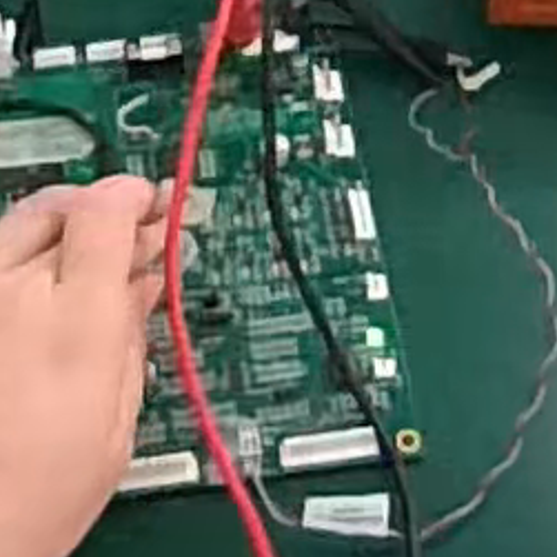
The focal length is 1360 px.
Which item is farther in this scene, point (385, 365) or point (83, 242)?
point (385, 365)

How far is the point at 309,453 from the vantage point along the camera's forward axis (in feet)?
1.444

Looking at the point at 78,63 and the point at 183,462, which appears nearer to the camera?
the point at 183,462

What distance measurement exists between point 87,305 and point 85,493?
0.052 meters

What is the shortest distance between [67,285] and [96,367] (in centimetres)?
2.5

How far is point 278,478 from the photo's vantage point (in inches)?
17.18

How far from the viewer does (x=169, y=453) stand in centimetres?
44.3

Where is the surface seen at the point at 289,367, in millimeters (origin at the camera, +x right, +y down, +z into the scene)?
(4, 29, 461)

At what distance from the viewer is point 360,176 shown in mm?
496

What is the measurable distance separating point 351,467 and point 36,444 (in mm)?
113

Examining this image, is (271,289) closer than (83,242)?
No

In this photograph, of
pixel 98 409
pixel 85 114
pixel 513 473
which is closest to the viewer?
pixel 98 409

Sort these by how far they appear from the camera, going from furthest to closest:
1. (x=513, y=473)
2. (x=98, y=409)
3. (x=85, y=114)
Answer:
(x=85, y=114) → (x=513, y=473) → (x=98, y=409)

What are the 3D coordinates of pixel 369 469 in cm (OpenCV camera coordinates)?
(2.9, 6.0, 44.1)

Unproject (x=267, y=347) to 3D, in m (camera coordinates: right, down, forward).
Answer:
(-0.004, 0.023, 0.465)

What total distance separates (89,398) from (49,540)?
0.129ft

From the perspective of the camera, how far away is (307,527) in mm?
423

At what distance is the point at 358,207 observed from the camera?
49.0 cm

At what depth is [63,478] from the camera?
380 mm

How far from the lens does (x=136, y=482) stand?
1.434 feet

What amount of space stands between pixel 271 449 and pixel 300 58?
6.13 inches

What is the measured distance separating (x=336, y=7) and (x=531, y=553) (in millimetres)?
211

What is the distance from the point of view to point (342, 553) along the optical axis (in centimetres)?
42.1
